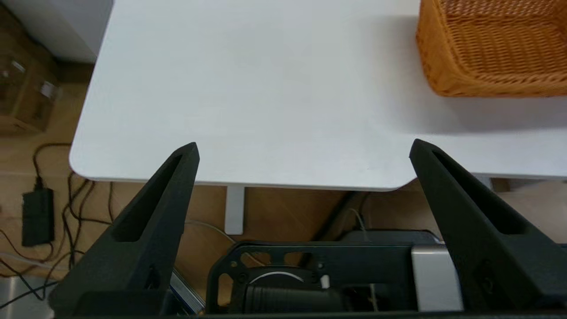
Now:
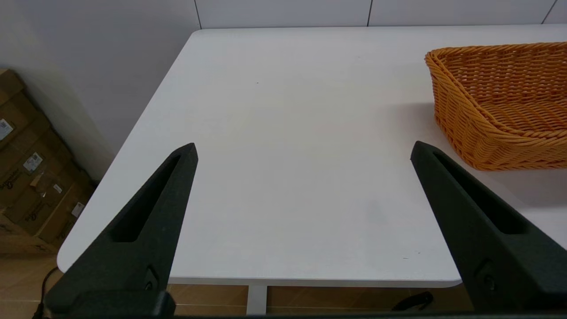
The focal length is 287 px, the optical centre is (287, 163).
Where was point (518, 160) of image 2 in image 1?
[471, 92]
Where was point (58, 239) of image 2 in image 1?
[36, 119]
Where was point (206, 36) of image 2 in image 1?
out of view
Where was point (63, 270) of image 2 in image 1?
[81, 173]
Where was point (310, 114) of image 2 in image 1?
[294, 21]
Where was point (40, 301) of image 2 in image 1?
[36, 174]
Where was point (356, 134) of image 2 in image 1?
[338, 49]
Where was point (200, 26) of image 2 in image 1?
out of view
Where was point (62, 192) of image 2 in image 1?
[25, 70]
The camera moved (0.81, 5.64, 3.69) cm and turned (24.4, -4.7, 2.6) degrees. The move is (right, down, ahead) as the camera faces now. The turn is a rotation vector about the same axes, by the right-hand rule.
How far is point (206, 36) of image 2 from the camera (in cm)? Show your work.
Match in image 1: out of view, so can't triangulate
Depth ≈ 64.5 cm
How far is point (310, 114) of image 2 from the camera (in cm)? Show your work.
Match in image 1: (294, 21)
Lens distortion: small
Without the rotation = (294, 21) rotated by (-24.4, 4.7, -2.6) degrees = (313, 152)
Shift in y = 152 - 114 = 38 px
Pixels from centre = 152 - 163 = -11 px
Depth = (focal length · move down - pixels from centre · move ahead) / shift = (287 · 5.64 - (-11) · 3.69) / 38 = (1618.68 - (-40.59)) / 38 = 1659.27 / 38 = 43.7 cm
